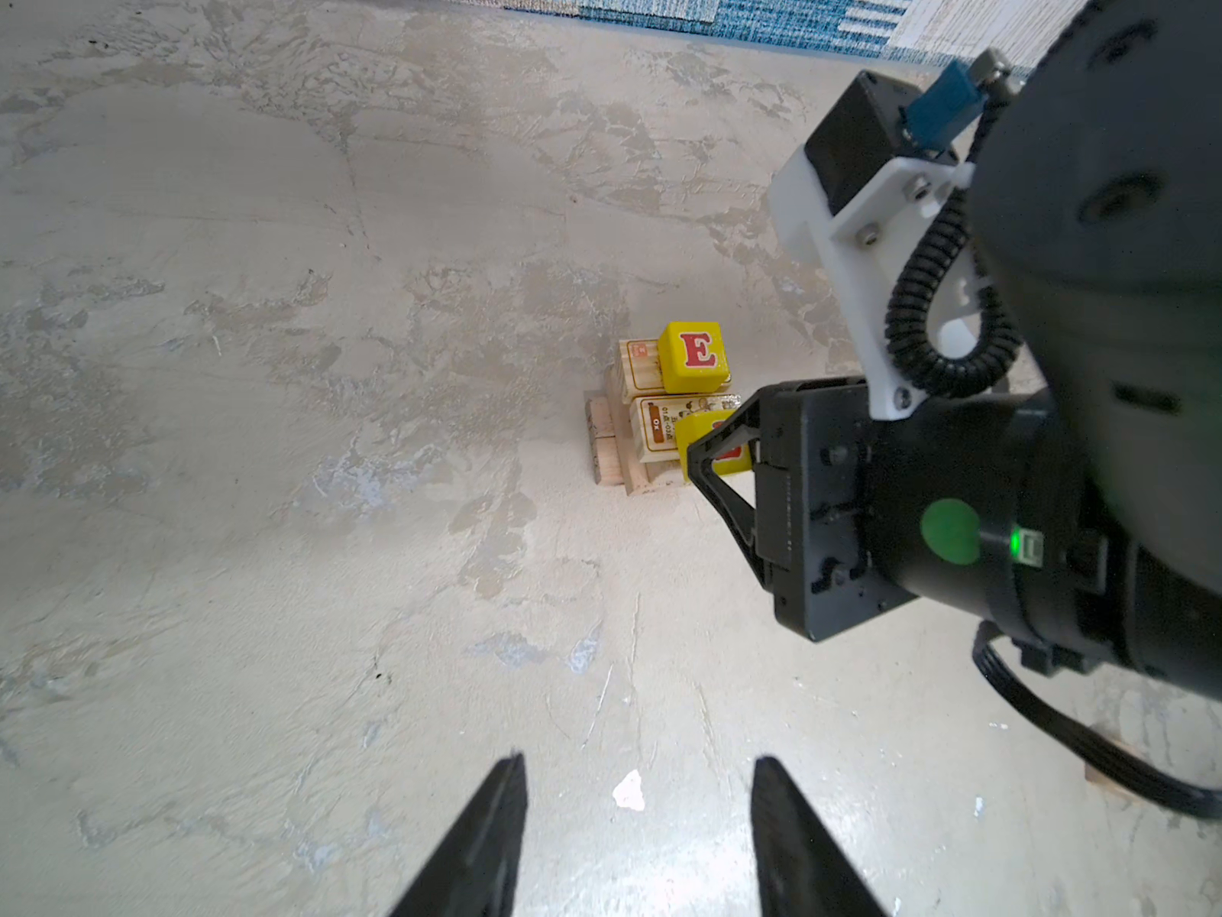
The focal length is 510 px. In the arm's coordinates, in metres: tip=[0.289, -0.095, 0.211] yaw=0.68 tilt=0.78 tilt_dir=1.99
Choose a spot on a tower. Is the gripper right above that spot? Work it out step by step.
Tower: at (651, 429)
Going straight down, the gripper lands at: (545, 651)
Offset right in the image ≈ 0.042 m
Offset up in the image ≈ 0.101 m
Image right, in the arm's axes = (cos(yaw), sin(yaw)) = (cos(0.68), sin(0.68)) = (0.778, 0.629)
Image up, in the arm's axes = (-sin(yaw), cos(yaw)) = (-0.629, 0.778)
Move = offset right × image right + offset up × image up = 0.042 × (0.778, 0.629) + 0.101 × (-0.629, 0.778) = (-0.031, 0.105) m
New position = tip + move = (0.289, -0.095) + (-0.031, 0.105) = (0.258, 0.010) m
Length of the move = √((-0.031)² + 0.105²) = 0.109 m
Lined up (within 0.02 m)? 0.109 ≥ 0.02, so no
